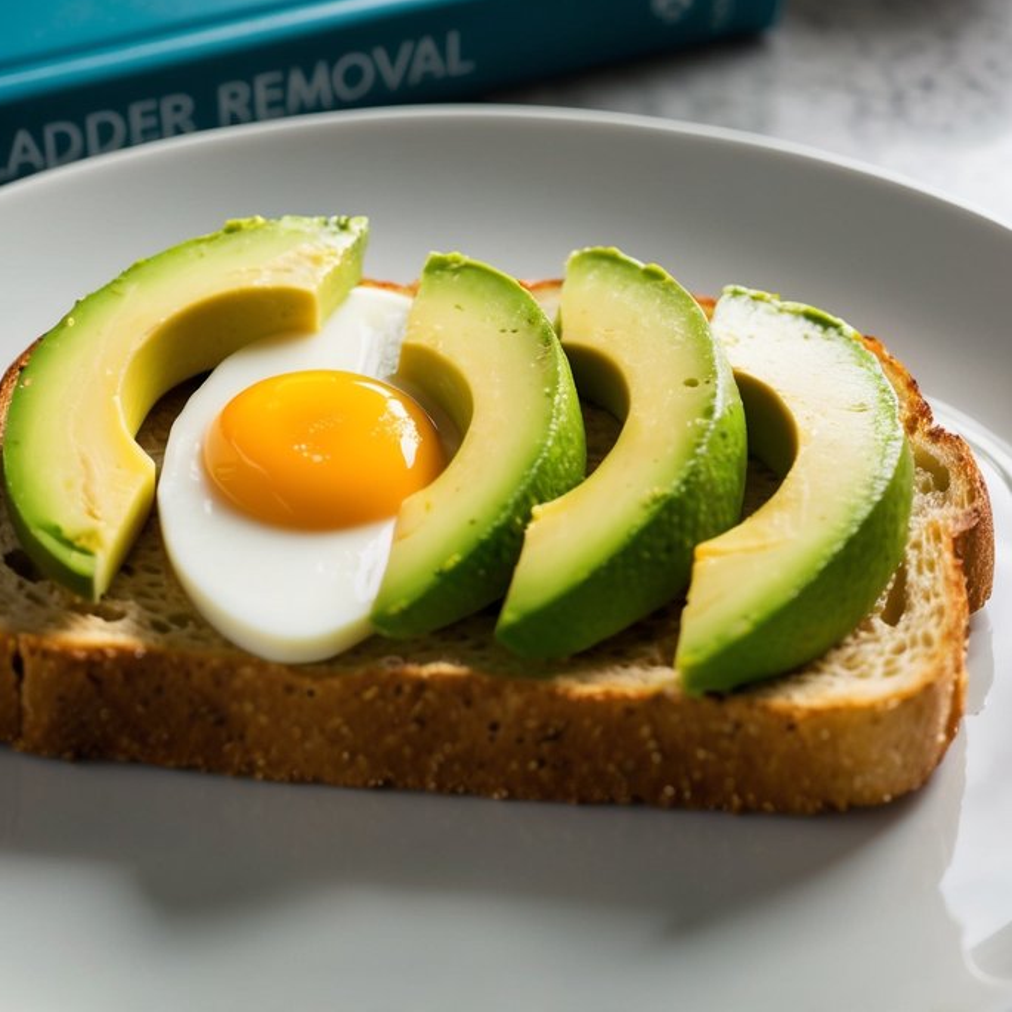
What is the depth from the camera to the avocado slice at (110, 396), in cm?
69.3
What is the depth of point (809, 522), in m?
0.66
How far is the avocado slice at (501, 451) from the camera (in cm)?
67.6
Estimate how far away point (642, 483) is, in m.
0.66
